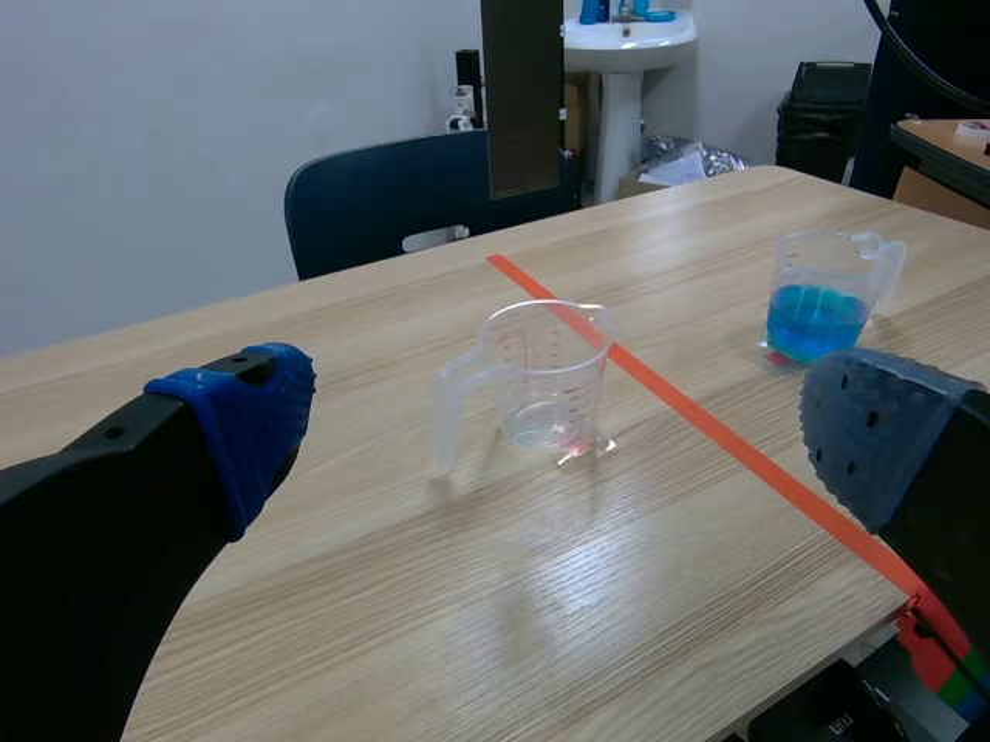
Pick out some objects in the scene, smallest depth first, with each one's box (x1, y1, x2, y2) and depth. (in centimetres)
1. clear plastic measuring cup: [433, 300, 614, 471], 47.9 cm
2. clear plastic measuring cup: [767, 232, 906, 362], 49.4 cm
3. dark blue chair: [285, 130, 577, 280], 85.2 cm
4. black trash bin: [777, 62, 871, 182], 222.1 cm
5. white pedestal sink: [565, 11, 698, 203], 231.0 cm
6. cardboard box: [617, 170, 667, 199], 243.6 cm

